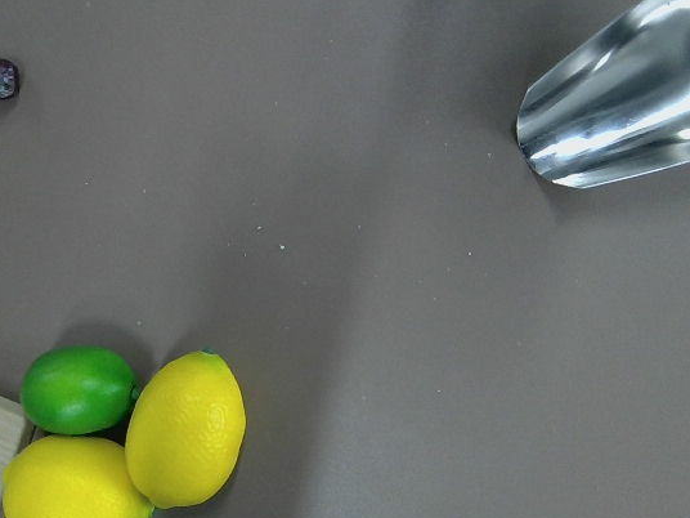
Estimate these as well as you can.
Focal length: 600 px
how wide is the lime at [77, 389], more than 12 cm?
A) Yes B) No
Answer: B
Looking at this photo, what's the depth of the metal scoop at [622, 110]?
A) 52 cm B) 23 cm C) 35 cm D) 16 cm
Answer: C
